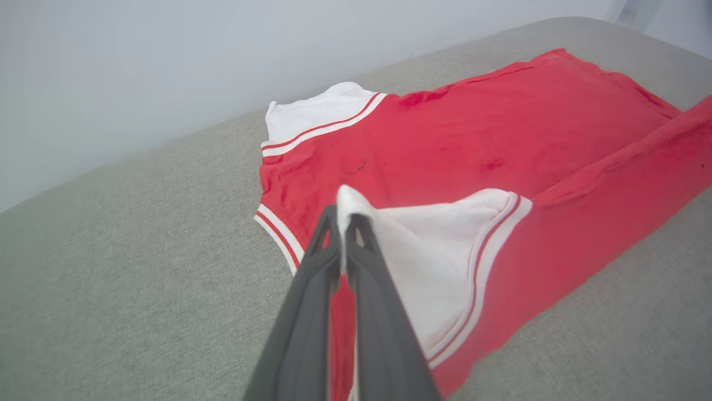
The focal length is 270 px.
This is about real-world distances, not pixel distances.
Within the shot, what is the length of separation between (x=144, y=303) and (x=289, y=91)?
0.46m

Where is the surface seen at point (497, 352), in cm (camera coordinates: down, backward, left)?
(10.5, -17.2, -9.1)

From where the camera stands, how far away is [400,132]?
0.30 meters

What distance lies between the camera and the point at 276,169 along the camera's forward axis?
10.43 inches

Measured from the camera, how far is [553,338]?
17.5cm

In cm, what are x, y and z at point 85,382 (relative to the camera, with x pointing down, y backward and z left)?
(13.3, -17.2, 18.9)

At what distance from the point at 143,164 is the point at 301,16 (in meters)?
0.35

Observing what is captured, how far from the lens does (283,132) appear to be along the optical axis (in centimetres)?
32.1

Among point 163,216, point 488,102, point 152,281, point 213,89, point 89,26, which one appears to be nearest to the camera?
point 152,281

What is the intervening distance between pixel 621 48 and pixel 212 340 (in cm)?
67.0

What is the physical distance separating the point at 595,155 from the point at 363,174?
228 millimetres

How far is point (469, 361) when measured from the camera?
169 mm

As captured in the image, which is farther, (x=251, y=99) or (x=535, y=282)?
(x=251, y=99)

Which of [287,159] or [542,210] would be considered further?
[287,159]

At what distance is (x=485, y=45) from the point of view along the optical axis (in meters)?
0.45

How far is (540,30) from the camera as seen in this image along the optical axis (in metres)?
0.48

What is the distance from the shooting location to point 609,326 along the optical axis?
0.583ft

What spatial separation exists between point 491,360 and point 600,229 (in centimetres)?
14.4

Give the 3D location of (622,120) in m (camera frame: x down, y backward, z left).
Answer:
(-0.079, -0.288, -0.295)

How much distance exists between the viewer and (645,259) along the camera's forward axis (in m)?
0.20

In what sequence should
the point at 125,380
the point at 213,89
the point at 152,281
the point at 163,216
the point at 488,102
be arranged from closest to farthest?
the point at 125,380 < the point at 152,281 < the point at 163,216 < the point at 488,102 < the point at 213,89

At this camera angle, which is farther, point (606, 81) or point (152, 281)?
point (606, 81)

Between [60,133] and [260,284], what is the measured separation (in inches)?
20.36
